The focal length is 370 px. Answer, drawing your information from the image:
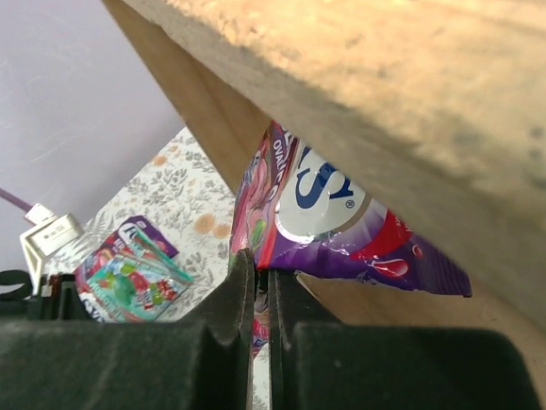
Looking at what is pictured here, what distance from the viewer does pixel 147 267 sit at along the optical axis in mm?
563

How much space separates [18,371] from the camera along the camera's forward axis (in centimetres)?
3.1

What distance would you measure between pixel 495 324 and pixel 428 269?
142 mm

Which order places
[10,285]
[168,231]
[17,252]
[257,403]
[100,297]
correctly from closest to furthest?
[257,403] → [10,285] → [100,297] → [168,231] → [17,252]

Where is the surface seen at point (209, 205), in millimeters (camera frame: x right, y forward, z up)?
(-109, 641, -1)

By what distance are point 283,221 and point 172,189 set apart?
61.2 centimetres

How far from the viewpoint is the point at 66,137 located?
0.678 meters

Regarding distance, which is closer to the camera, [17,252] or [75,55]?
[75,55]

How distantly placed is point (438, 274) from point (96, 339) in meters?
0.092

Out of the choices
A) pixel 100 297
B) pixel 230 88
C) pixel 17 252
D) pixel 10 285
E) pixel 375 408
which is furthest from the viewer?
pixel 17 252

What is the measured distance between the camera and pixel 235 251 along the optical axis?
0.154 m

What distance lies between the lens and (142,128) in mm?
784

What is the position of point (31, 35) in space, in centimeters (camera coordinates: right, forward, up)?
(-38.7, 58.4, 27.1)

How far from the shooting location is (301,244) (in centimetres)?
11.1

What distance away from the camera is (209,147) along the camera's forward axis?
258mm

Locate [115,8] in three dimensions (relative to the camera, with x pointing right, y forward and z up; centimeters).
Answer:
(-7.6, 17.6, 9.5)

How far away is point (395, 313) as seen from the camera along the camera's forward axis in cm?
22.8

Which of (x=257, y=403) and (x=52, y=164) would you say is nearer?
(x=257, y=403)

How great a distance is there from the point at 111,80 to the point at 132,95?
50mm

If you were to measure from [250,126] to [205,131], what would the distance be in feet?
0.110

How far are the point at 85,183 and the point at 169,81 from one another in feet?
2.007

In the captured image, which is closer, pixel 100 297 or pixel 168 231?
pixel 100 297

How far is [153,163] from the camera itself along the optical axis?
0.768 meters
